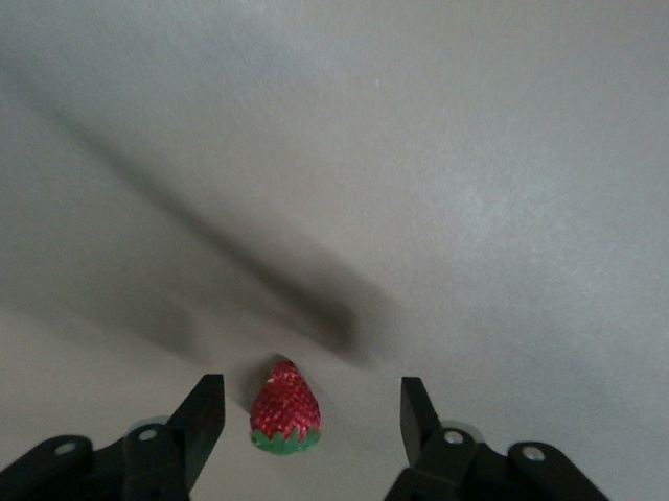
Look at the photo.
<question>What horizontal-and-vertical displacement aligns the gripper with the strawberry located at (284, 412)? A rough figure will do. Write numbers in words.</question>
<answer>left by one centimetre, then down by zero centimetres</answer>
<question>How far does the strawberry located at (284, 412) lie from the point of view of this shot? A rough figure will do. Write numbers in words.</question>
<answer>sixteen centimetres</answer>
